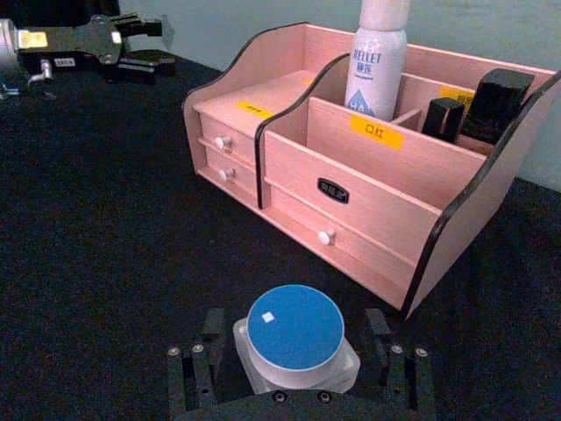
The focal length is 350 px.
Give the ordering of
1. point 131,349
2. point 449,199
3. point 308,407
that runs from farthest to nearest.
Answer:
point 449,199, point 131,349, point 308,407

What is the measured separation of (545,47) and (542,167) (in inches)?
5.01

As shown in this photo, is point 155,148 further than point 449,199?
Yes

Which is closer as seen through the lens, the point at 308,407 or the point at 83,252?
the point at 308,407

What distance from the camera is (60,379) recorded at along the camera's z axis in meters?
0.22

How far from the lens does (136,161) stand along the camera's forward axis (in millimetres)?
430

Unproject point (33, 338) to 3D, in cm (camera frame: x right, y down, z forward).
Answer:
(-17.4, 9.1, 24.4)

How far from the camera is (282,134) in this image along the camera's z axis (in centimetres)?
31.3

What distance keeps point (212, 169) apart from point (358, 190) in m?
0.21

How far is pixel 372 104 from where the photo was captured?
11.47 inches

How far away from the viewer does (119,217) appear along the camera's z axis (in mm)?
346

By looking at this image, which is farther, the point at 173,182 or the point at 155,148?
the point at 155,148

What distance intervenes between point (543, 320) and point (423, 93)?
0.20 meters

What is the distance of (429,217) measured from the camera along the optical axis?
0.696 ft

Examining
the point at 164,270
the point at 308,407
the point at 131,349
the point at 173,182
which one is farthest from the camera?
the point at 173,182

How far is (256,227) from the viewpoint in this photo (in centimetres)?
33.3

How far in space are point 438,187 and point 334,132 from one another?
10.2cm

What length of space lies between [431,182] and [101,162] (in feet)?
1.24

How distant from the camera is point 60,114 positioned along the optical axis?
541mm

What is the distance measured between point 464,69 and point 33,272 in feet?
1.38

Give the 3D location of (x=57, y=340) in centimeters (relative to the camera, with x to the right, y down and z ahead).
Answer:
(-15.6, 9.2, 24.2)

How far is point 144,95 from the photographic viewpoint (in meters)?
0.61

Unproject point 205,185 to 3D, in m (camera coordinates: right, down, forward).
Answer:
(-0.082, -0.028, 0.388)
